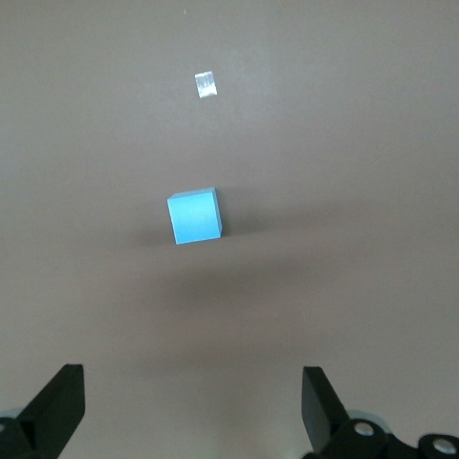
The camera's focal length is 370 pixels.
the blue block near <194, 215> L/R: left
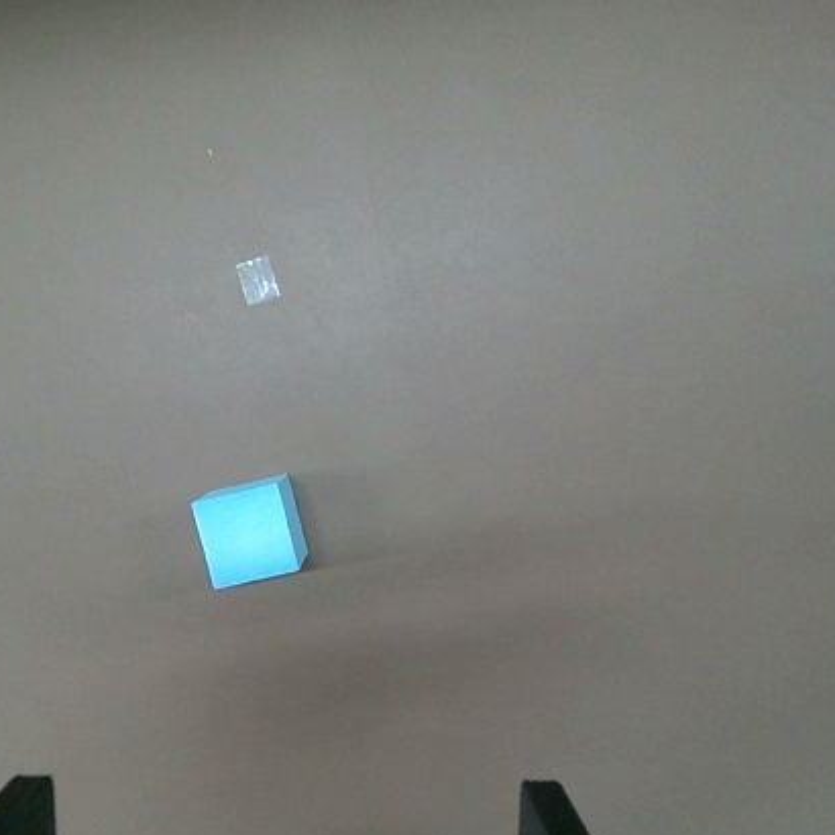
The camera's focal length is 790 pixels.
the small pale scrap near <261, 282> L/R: left
